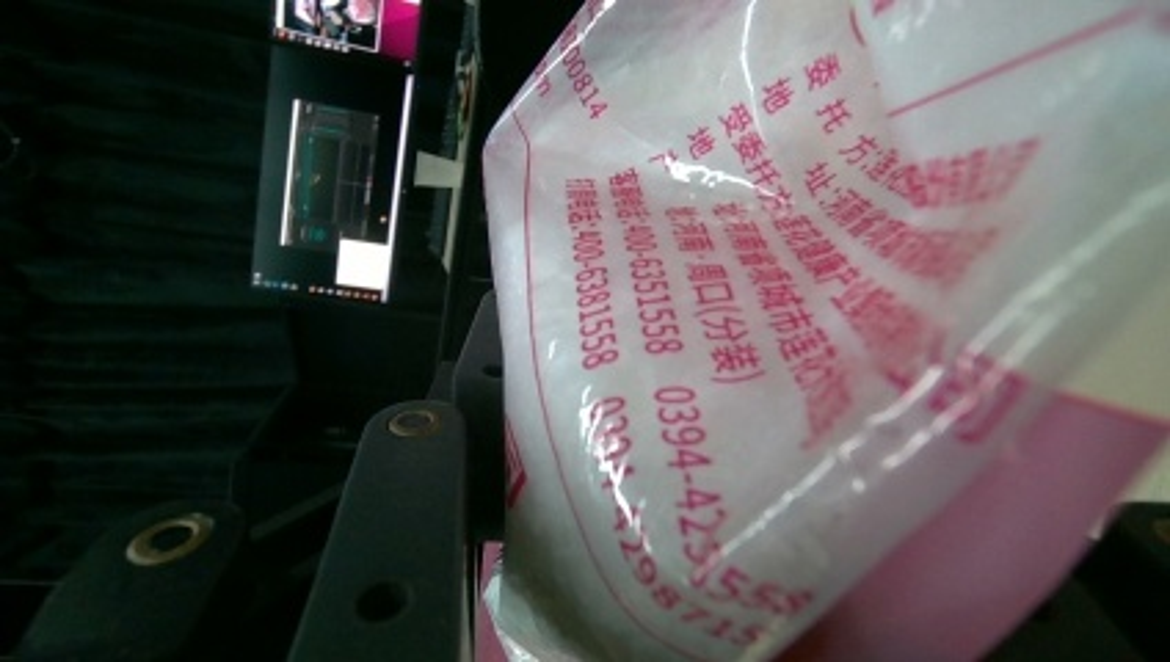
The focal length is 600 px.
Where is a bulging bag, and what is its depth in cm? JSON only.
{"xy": [801, 177], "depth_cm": 9.4}
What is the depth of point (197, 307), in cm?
272.5
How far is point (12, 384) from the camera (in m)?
2.659
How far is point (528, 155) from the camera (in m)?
0.113
